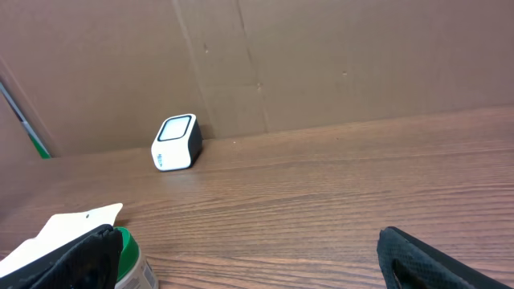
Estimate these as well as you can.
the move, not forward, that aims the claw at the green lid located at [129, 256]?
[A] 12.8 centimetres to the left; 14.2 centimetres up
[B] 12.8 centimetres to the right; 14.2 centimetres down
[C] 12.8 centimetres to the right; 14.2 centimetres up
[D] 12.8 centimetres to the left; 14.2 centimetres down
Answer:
[D] 12.8 centimetres to the left; 14.2 centimetres down
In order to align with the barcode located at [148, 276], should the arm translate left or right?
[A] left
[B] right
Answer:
[A] left
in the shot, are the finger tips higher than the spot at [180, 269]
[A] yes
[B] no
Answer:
[A] yes
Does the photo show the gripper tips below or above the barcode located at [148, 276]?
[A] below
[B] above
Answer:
[B] above
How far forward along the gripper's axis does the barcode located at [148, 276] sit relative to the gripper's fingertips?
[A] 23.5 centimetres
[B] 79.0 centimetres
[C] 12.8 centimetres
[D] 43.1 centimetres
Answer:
[C] 12.8 centimetres
